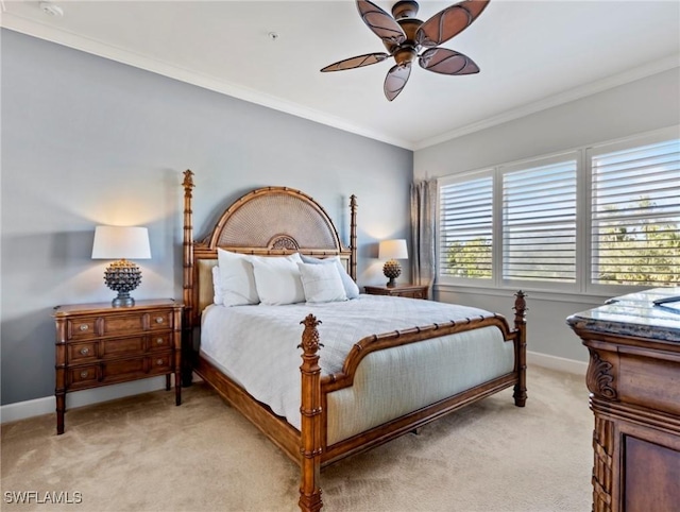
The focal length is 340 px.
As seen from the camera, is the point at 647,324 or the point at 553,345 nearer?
the point at 647,324

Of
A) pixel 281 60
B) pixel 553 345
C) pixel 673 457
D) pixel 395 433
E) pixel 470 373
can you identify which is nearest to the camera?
pixel 673 457

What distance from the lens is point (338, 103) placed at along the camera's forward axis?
3.92 metres

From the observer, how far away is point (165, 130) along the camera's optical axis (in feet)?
10.4

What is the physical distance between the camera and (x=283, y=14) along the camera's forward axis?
2.47m

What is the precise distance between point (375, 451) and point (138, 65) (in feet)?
11.9

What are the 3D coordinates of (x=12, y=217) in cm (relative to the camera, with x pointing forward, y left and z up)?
(253, 242, 29)

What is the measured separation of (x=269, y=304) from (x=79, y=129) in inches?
82.4

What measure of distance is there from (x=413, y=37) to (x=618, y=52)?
201 centimetres

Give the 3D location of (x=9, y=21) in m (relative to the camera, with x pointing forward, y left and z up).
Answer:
(2.53, 2.44, 1.73)

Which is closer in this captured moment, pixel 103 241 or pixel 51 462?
pixel 51 462

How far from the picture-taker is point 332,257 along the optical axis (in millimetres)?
4145

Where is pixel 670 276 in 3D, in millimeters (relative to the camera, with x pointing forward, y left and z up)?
(3021, -2913, -182)

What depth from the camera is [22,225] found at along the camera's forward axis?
257 centimetres

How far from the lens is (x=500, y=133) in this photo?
4.27 m

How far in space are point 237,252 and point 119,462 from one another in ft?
6.37

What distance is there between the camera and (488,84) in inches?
136

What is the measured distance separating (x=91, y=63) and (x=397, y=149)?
3.74 metres

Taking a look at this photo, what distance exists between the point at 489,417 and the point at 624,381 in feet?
6.42

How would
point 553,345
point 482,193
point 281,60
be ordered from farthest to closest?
point 482,193, point 553,345, point 281,60

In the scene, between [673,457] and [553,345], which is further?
[553,345]

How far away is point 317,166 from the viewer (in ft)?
14.1

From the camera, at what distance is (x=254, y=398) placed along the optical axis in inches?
83.2
